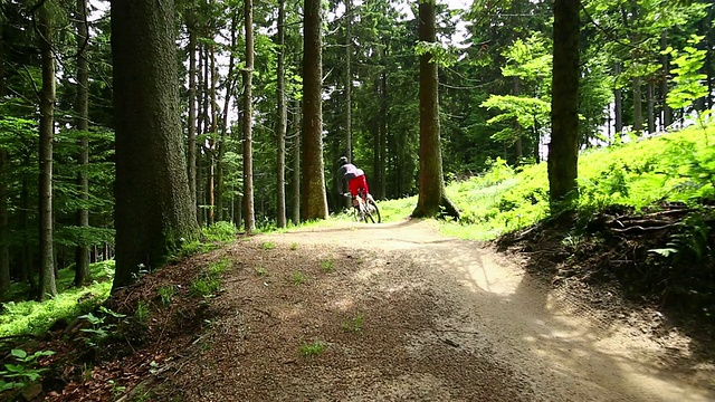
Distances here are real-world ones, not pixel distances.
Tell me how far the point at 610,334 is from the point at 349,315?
7.97ft

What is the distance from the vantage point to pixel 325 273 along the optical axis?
4957 millimetres

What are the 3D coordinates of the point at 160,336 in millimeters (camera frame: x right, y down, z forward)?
(-2053, 1413, 4051)

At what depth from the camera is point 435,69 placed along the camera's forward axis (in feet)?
34.7

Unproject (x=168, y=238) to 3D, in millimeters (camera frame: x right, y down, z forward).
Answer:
(-2690, 532, 5527)

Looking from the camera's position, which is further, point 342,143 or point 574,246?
point 342,143

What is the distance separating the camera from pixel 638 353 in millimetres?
3271

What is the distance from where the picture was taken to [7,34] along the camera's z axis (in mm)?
12508

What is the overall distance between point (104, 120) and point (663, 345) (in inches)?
832

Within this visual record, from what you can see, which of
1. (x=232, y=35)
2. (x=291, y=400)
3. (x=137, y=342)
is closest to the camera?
(x=291, y=400)

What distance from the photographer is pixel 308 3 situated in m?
10.6

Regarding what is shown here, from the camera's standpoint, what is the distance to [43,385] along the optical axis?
143 inches

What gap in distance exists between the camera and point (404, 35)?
28.6 m

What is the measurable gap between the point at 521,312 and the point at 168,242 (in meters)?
4.66

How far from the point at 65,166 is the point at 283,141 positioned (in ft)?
22.2

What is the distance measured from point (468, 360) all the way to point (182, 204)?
4.48 metres

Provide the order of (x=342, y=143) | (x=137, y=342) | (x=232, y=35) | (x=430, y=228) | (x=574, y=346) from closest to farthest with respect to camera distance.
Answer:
(x=574, y=346) → (x=137, y=342) → (x=430, y=228) → (x=232, y=35) → (x=342, y=143)

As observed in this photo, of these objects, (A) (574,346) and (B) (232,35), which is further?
(B) (232,35)

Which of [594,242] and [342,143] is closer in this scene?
[594,242]

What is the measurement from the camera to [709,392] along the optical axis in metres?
2.73

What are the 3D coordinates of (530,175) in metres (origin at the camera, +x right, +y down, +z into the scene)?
(5.12, -0.74, 11.53)

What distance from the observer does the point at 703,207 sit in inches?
149

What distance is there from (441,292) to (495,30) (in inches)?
1035
